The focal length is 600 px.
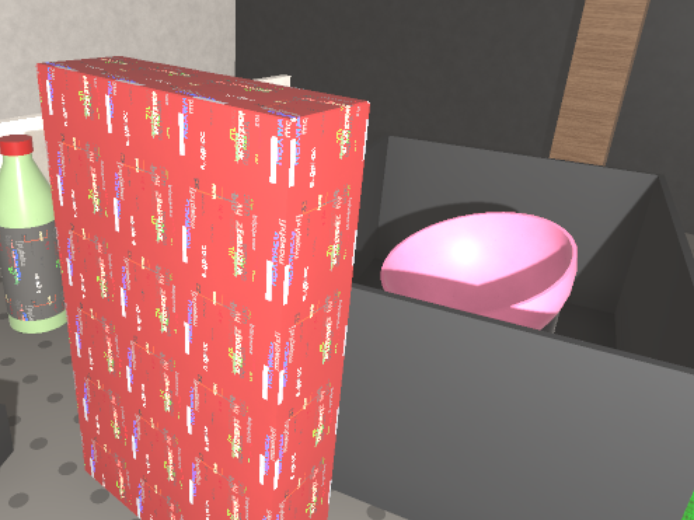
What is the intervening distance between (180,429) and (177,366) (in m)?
0.044

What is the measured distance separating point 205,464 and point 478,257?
347mm

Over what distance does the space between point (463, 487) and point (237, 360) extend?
7.94 inches

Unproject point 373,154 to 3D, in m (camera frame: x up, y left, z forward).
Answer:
(0.122, -0.028, 0.698)

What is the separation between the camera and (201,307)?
0.291 m

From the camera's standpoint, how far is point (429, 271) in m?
0.587

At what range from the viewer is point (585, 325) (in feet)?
2.316

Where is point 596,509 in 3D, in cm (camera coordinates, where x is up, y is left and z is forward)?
(-14.7, -14.5, 38.1)

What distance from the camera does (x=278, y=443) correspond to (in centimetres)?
29.4

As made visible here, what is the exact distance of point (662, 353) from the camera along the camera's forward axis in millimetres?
468

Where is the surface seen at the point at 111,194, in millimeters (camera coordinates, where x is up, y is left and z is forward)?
(35, 125, 305)

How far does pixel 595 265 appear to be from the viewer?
724 mm

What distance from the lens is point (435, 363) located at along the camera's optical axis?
38.0 centimetres

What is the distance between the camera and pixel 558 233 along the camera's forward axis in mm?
527

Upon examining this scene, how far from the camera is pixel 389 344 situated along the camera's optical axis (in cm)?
38.6
